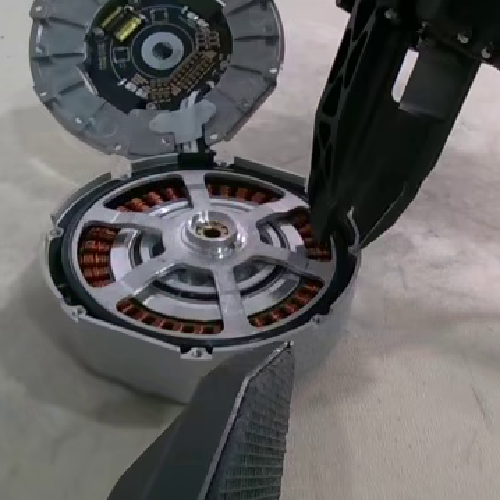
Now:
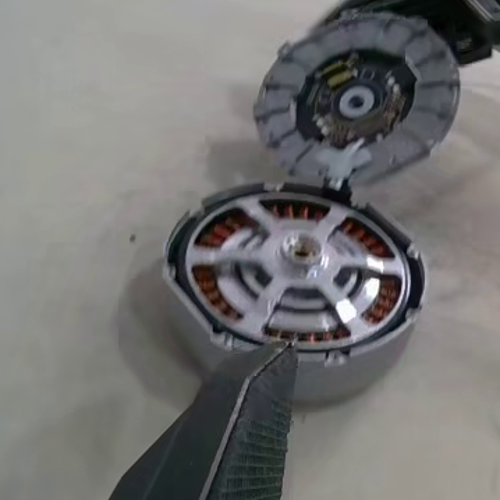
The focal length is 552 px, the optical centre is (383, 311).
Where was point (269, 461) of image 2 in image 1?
on the gripper
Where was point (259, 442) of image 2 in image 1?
on the gripper
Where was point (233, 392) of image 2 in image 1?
on the gripper
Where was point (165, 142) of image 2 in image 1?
hidden
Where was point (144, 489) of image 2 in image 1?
on the gripper
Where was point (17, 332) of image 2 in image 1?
out of view
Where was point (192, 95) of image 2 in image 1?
hidden
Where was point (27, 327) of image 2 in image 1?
out of view
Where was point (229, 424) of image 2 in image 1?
on the gripper
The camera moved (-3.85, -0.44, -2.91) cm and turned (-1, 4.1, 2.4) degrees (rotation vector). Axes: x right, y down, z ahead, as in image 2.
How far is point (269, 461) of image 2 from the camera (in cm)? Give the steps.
In image 1: it moves with the camera, so can't triangulate
Depth ≈ 8.5 cm
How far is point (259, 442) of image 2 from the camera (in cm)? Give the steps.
In image 1: it moves with the camera, so can't triangulate
Depth ≈ 8.0 cm
